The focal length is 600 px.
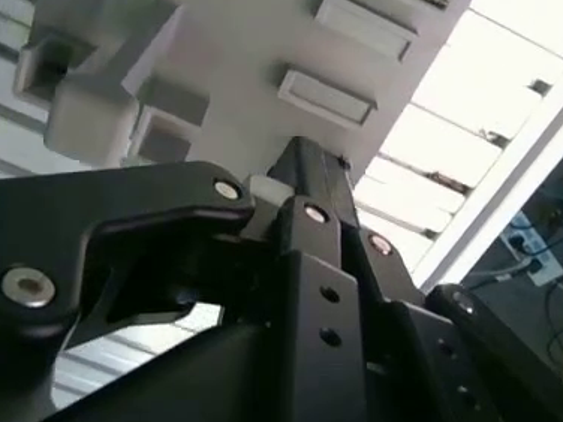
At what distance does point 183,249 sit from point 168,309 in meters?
0.01

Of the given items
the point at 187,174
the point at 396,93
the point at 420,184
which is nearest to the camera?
the point at 187,174

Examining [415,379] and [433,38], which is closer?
[415,379]

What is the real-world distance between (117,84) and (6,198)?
0.15 meters

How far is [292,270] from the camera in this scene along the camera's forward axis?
9.8 cm

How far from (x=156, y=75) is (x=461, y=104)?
184mm

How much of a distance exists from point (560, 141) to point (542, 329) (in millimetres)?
1295

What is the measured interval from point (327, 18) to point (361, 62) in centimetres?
3.5

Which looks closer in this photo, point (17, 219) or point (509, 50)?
point (17, 219)

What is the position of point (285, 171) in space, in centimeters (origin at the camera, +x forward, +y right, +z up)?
(15.6, 0.1, 1.0)

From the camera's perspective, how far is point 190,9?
1.068ft

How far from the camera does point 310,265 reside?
101 millimetres

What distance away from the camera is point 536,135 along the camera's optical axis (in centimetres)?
37.0

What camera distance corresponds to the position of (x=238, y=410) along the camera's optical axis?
77 millimetres

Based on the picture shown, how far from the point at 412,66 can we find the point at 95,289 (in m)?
0.28

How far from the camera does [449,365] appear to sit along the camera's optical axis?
0.305 feet

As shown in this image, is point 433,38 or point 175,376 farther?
point 433,38

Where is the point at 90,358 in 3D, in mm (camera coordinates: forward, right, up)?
(488, -158, -122)

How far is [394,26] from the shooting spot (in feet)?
1.04

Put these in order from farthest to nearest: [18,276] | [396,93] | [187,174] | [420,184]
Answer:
[420,184], [396,93], [187,174], [18,276]

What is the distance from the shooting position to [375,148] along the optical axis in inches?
14.56

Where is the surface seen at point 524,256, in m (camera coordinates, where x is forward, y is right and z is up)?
(1.380, 0.562, -0.105)

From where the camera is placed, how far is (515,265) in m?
1.41
